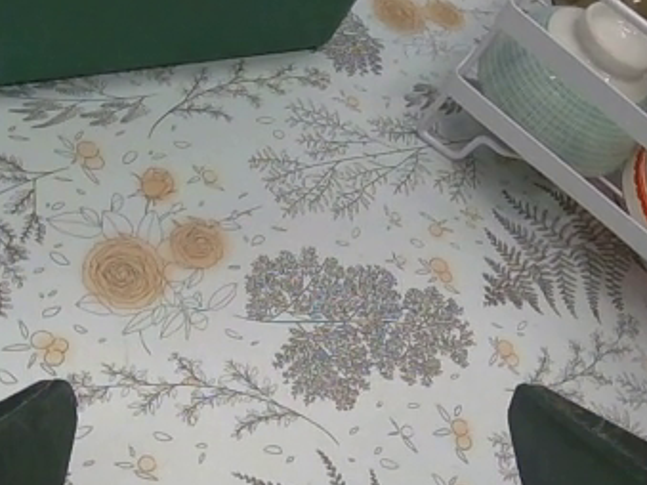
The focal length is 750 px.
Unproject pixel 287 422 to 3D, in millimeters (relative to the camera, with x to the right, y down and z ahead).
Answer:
(-17, 85, 349)

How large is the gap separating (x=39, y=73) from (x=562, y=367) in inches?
12.84

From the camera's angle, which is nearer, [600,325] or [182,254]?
[182,254]

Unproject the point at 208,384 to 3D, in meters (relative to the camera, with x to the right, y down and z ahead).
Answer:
(-0.053, 0.066, 0.343)

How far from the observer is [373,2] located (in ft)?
1.73

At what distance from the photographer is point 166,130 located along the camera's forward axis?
40.7 cm

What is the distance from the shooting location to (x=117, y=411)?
32.1cm

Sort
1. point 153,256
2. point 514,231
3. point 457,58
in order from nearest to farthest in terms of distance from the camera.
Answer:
point 153,256, point 514,231, point 457,58

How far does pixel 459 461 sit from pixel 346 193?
0.16 meters

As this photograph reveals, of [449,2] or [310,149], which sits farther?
[449,2]

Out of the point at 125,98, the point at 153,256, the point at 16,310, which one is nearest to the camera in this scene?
the point at 16,310

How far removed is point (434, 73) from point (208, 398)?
0.28 meters

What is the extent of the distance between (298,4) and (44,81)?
5.66 inches

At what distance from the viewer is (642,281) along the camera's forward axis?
494 mm

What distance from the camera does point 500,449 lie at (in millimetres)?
387

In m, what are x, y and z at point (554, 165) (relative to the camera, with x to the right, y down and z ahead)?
(0.131, -0.043, 0.435)

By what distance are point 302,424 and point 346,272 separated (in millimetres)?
92

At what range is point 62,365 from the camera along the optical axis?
0.32 m

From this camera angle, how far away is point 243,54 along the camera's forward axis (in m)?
0.45

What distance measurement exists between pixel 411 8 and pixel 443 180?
0.14 meters

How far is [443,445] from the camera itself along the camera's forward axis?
0.38 metres

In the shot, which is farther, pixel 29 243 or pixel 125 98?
pixel 125 98

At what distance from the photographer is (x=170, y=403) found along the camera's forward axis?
0.33m
